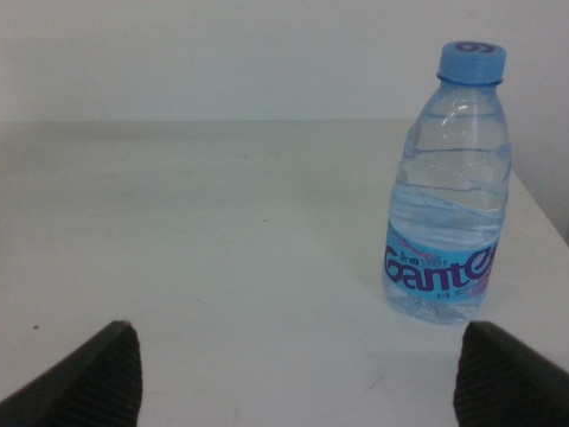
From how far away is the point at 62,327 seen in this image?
1.107 ft

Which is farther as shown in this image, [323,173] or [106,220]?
[323,173]

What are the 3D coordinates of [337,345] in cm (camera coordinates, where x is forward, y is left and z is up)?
(32.8, -3.2, -8.1)

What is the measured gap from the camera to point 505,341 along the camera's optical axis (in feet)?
0.342

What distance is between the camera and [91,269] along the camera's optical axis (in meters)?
0.388

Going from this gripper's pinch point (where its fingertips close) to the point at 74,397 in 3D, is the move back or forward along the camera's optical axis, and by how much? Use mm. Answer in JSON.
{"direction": "back", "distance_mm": 35}

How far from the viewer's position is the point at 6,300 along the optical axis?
0.360 metres

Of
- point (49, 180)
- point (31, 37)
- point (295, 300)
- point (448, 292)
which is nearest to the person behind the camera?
point (448, 292)

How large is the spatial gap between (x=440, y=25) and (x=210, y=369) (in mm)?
456

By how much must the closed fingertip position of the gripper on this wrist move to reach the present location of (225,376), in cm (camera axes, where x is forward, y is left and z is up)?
(18.7, 3.7, -6.2)

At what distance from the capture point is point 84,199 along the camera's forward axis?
0.474 metres

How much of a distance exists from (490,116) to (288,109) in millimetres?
378

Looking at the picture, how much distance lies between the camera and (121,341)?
0.339 feet

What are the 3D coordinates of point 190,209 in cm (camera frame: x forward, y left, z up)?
(46.1, 8.1, 0.4)

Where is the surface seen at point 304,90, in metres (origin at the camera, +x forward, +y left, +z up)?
(0.622, -0.023, 0.142)

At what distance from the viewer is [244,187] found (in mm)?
496

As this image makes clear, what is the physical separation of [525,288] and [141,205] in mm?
310

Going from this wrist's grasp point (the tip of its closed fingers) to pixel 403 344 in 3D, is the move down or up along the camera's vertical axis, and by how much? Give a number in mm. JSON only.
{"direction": "down", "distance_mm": 49}

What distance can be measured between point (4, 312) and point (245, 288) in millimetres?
159

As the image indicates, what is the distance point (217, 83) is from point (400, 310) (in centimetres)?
37.1

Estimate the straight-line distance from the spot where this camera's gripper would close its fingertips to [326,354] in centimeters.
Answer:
21.1

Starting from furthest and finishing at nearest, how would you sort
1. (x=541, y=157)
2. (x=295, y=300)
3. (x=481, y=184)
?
1. (x=541, y=157)
2. (x=295, y=300)
3. (x=481, y=184)

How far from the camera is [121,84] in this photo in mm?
615

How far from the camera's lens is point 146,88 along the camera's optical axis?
61.8cm

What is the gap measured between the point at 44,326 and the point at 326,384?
0.594 feet

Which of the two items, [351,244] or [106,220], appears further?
[106,220]

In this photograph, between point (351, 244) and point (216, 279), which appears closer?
point (216, 279)
